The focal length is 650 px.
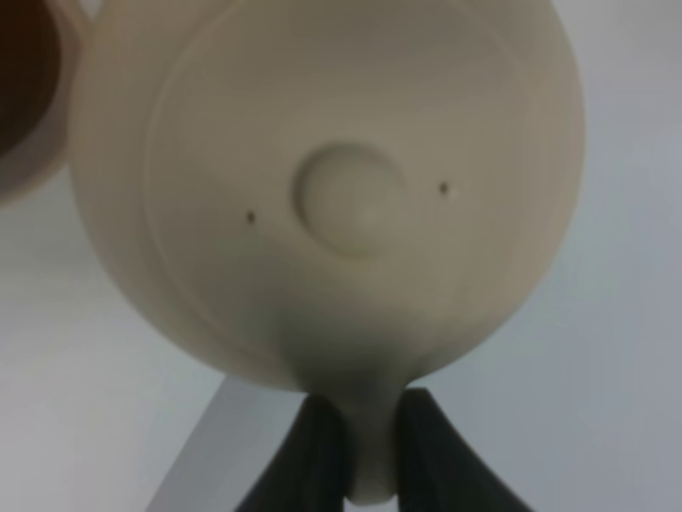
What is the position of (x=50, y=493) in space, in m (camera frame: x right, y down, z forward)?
(-0.142, 0.114, 0.318)

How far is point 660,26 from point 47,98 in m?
0.292

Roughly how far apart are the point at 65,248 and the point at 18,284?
0.020 meters

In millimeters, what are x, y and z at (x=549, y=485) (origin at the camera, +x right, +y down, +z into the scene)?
(129, 143, 409)

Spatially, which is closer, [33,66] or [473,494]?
[473,494]

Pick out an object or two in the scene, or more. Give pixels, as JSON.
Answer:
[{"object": "brown teapot", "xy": [331, 192]}]

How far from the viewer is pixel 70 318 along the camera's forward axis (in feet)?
0.849

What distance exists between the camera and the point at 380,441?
11.0 centimetres

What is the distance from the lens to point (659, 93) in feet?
1.100

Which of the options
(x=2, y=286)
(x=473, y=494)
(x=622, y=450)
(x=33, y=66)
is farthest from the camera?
(x=622, y=450)

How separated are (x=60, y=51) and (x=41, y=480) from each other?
0.224 m

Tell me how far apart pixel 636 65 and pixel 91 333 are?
28.8 cm

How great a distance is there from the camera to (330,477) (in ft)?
0.301

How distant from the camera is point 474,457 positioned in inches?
3.53

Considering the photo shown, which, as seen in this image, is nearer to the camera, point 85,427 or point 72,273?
point 72,273

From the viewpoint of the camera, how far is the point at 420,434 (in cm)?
9.7

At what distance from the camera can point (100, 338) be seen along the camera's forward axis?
280mm

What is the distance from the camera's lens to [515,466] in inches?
15.82
